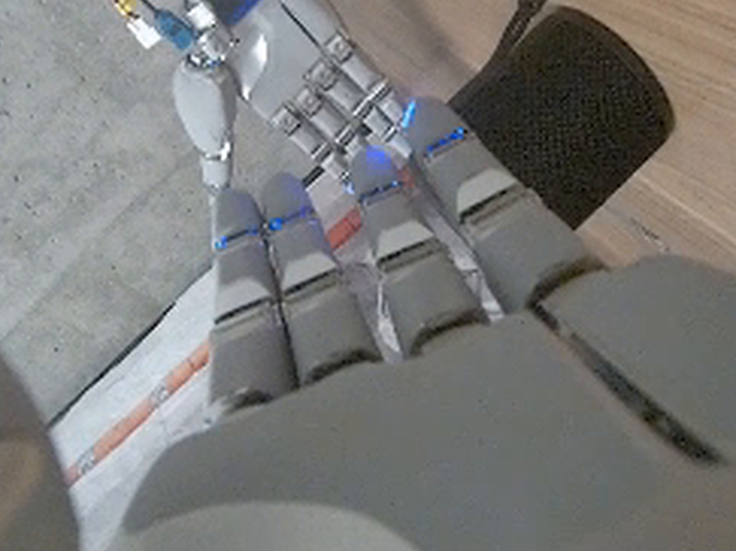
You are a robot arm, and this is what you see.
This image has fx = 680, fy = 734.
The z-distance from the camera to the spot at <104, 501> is 98.7 cm.
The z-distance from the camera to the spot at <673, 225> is 40.7 cm.
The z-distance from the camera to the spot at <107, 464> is 101.6 cm.
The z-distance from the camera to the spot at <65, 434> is 109.6 cm.
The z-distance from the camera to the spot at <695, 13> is 23.6 cm.
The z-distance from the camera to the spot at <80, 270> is 102.1 cm.
